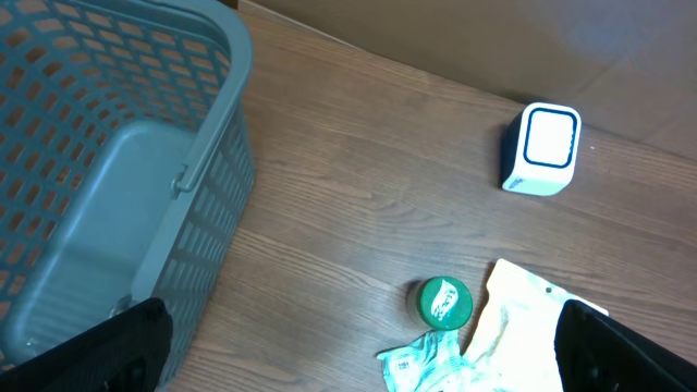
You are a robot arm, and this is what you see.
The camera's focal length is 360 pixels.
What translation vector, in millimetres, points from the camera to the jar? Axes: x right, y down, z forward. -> [109, 127, 434]
